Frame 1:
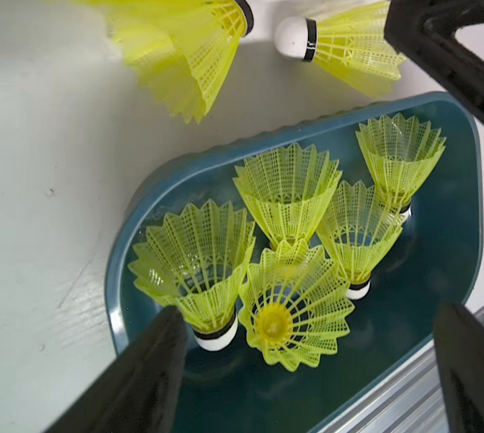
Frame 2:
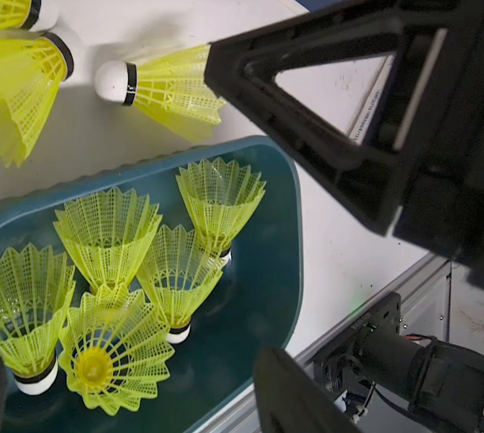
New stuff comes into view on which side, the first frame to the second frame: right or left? right
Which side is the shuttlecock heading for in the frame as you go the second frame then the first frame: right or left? right
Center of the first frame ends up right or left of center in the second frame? left
